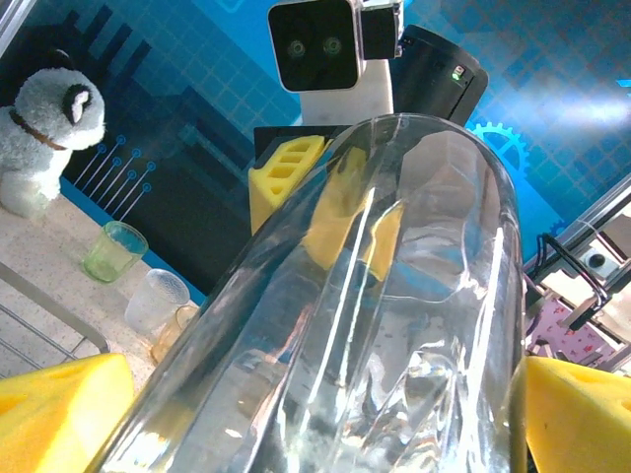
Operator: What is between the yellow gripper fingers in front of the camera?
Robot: A large clear, see-through container
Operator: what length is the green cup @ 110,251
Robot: 97 millimeters
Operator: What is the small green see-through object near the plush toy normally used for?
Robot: It is normally used for holding a drink.
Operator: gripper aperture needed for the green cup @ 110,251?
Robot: 66 millimeters
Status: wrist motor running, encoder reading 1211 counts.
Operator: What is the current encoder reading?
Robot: The encoder reading is 1211 counts.
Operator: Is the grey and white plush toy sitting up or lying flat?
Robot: Sitting up
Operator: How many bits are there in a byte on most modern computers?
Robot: Eight bits
